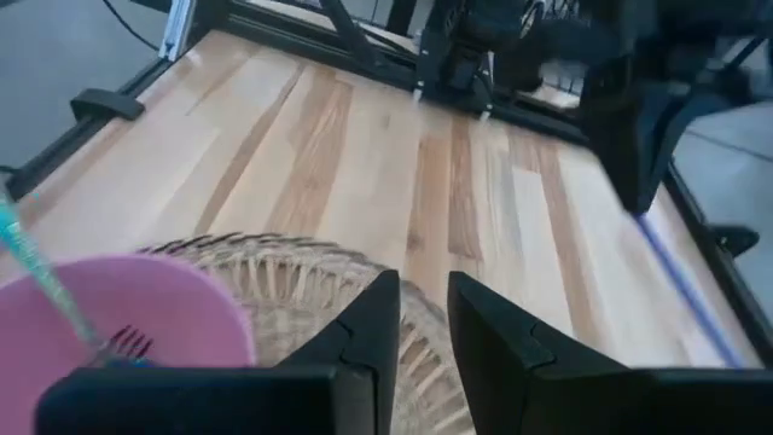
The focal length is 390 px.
<question>After going 8 in forward, am I still short of the pink bowl at (121, 307)? Write 1 for yes and 0 for no.</question>
<answer>0</answer>
<question>How big is the sideways gap from the hand to the pink bowl at (121, 307), and which way?</question>
<answer>6.9 in left</answer>
<question>wrist camera vertical offset from the gripper axis to the pink bowl at (121, 307)</question>
<answer>3.1 in down</answer>
